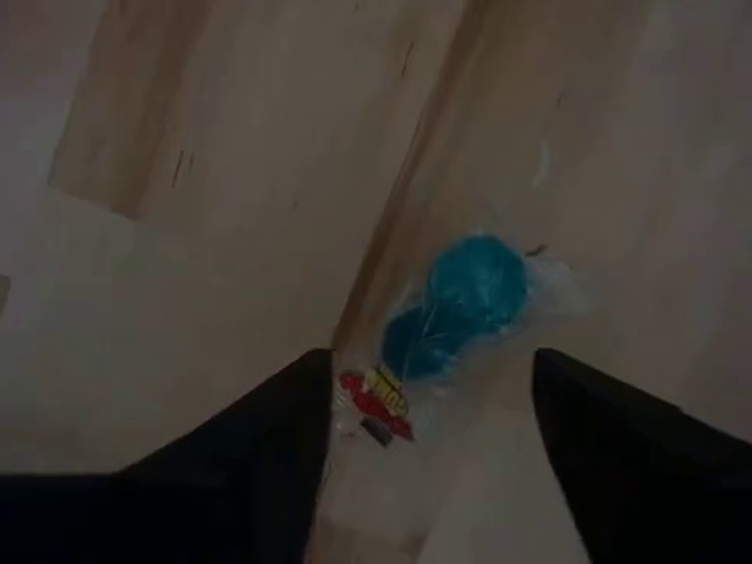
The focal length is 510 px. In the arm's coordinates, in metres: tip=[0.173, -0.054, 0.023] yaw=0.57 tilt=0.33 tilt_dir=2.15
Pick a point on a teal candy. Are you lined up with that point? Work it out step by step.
Teal candy: at (475, 289)
Where the gripper would land: (427, 352)
Error right in the image ≈ 0.013 m
Error up in the image ≈ 0.018 m
Image right, in the arm's axes = (cos(yaw), sin(yaw)) = (cos(0.57), sin(0.57)) = (0.842, 0.540)
Image up, in the arm's axes = (-sin(yaw), cos(yaw)) = (-0.540, 0.842)
Move = error right × image right + error up × image up = 0.013 × (0.842, 0.540) + 0.018 × (-0.540, 0.842) = (0.001, 0.022) m
Target = tip + move = (0.173, -0.054) + (0.001, 0.022) = (0.174, -0.032) m
Length of the move = √(0.001² + 0.022²) = 0.022 m
Lined up (within 0.02 m)? 0.022 ≥ 0.02, so no
